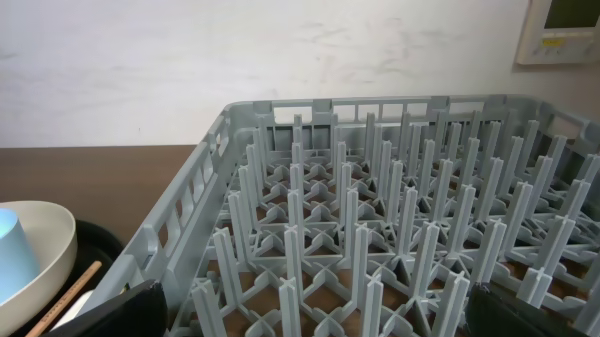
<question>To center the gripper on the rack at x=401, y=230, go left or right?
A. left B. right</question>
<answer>B. right</answer>
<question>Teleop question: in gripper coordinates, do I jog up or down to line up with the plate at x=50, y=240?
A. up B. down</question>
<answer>B. down</answer>
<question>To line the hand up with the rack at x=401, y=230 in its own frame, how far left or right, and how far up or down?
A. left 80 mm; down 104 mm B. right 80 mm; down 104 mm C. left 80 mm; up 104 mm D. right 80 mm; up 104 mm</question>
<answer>B. right 80 mm; down 104 mm</answer>
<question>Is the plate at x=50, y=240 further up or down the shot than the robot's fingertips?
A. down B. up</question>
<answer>B. up</answer>
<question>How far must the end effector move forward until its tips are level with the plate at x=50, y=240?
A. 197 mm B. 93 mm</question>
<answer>A. 197 mm</answer>
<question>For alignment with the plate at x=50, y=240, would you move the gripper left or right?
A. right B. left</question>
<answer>B. left</answer>
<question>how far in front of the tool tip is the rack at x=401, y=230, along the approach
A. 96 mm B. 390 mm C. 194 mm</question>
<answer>C. 194 mm</answer>
